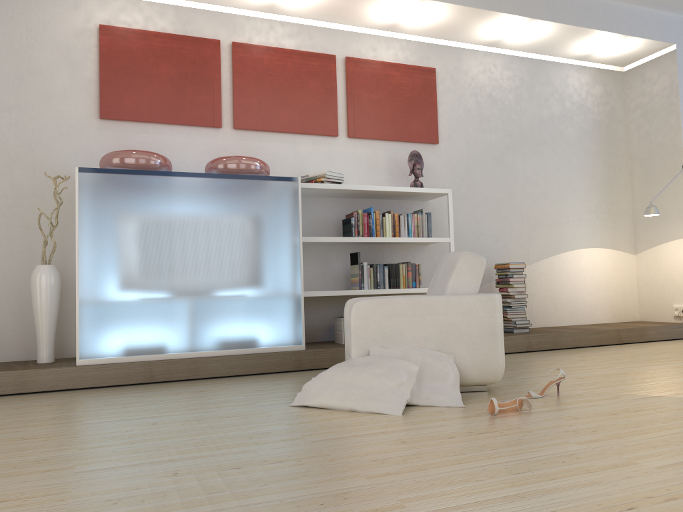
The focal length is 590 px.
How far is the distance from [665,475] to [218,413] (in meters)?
2.08

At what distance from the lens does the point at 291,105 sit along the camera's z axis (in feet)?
18.1

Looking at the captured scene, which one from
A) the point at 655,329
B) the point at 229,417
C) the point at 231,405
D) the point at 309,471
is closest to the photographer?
the point at 309,471

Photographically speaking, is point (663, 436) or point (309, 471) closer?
point (309, 471)

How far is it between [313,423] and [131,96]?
11.3 feet

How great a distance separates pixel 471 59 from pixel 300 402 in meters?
4.56

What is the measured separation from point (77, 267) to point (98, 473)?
92.8 inches

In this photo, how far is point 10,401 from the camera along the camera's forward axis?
12.2 ft

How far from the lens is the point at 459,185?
6.18m

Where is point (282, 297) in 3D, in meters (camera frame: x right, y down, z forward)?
(-0.47, 0.32, 4.68)

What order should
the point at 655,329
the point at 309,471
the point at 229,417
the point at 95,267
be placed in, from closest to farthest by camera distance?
the point at 309,471
the point at 229,417
the point at 95,267
the point at 655,329

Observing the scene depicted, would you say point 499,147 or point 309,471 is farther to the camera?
point 499,147

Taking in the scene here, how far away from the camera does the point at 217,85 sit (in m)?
5.26

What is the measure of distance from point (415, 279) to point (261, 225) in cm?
162

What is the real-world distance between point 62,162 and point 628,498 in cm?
459

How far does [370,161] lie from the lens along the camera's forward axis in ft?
19.1

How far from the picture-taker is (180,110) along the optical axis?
512cm

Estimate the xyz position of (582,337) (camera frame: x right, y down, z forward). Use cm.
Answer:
(235, 80, 576)

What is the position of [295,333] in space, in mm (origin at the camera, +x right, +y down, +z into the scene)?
(-363, 613, 4704)

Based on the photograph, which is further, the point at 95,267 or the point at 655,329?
the point at 655,329

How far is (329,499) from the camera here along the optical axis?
1.77 metres

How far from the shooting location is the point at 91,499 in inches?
72.1

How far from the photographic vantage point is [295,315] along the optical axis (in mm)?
4712
